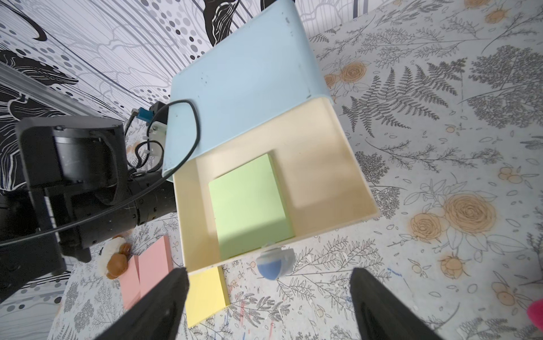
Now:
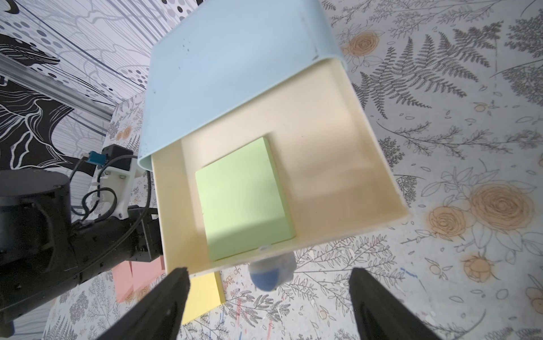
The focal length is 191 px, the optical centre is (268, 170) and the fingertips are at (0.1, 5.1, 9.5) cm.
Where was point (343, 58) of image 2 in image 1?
[330, 96]
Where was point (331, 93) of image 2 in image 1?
[322, 121]
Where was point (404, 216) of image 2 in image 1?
[375, 215]
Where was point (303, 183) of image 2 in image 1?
[300, 192]
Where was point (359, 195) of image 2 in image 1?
[345, 199]
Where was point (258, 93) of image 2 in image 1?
[264, 121]
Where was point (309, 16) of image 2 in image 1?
[305, 64]
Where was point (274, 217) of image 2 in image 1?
[276, 219]
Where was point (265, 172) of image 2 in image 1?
[268, 182]
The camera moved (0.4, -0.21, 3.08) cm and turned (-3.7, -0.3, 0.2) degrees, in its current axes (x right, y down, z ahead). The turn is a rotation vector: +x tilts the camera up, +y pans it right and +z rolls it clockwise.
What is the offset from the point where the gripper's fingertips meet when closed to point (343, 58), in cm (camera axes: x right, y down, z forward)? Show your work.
Match in image 1: (330, 96)
Lens distortion: small
Corrected for the turn = (330, 96) rotated by (3.7, 0.3, -0.2) degrees = (333, 81)
Disparity in y = 81 − 58 = 23 px
Pixels from centre = 81 − 170 = -89 px
Depth = (focal length × move down − pixels from centre × move ahead) ÷ disparity = (191 × (-0.21) − (-89) × 3.08) ÷ 23 = (-40.11 − (-274.12)) ÷ 23 = 234.01 ÷ 23 = 10.2 cm
Right of the camera ≈ 4.0 cm
Down from the camera ≈ -5.6 cm
From the fingertips = (right, down, depth) − fingertips = (4.0, -5.6, 10.2) − (0.1, 5.1, 9.5) = (3.9, -10.7, 0.7) cm
If I closed now, would that point be between the fingertips? no
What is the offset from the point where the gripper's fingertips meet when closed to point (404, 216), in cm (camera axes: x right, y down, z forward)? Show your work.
Match in image 1: (375, 215)
Lens distortion: small
Corrected for the turn = (375, 215) rotated by (3.7, 0.3, -0.2) degrees = (375, 202)
Disparity in x = 375 − 404 = -29 px
Pixels from centre = 375 − 268 = 107 px
Depth = (focal length × move right − pixels from centre × move ahead) ÷ disparity = (191 × 0.4 − 107 × 3.08) ÷ (-29) = (76.4 − 329.56) ÷ (-29) = -253.16 ÷ (-29) = 8.7 cm
Right of the camera = (x − centre x) × depth ÷ focal length = (404 − 268) × 8.7 ÷ 191 = 6.2 cm
Down from the camera = (y − centre y) × depth ÷ focal length = (216 − 170) × 8.7 ÷ 191 = 2.1 cm
From the fingertips = (right, down, depth) − fingertips = (6.2, 2.1, 8.7) − (0.1, 5.1, 9.5) = (6.1, -3.0, -0.8) cm
If I closed now, would that point be between the fingertips? no
